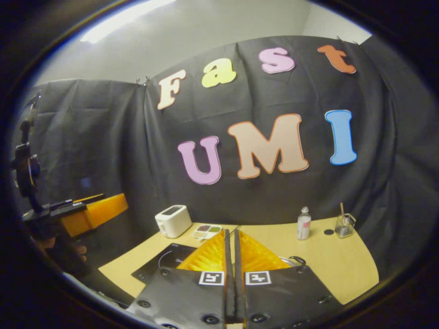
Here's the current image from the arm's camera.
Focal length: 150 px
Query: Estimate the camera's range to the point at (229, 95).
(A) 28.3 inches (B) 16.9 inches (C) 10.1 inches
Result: A
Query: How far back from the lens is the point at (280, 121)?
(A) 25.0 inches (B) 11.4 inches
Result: A
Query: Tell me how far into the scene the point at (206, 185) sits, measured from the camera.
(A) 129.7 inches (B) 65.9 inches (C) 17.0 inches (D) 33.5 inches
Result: D
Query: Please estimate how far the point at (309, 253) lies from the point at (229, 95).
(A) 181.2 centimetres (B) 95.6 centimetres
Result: B
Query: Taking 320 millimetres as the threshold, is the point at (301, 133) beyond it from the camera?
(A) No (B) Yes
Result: B
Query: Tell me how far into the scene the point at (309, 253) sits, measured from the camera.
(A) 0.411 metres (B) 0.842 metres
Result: A
